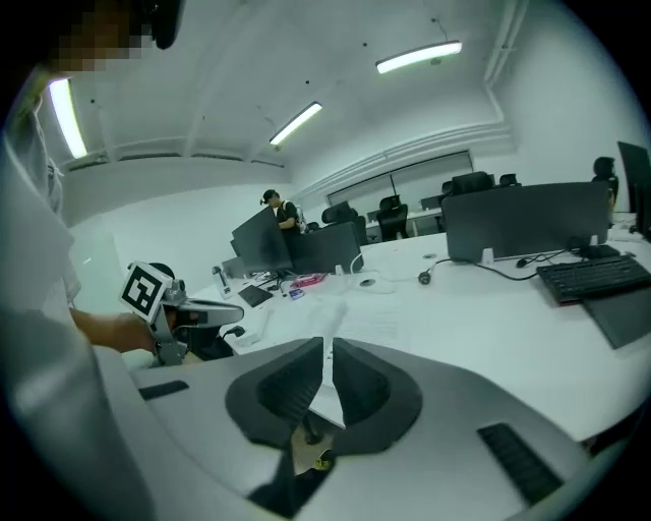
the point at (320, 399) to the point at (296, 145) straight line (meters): 4.64
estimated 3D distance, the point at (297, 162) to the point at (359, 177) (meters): 1.77
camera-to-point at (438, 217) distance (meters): 2.37
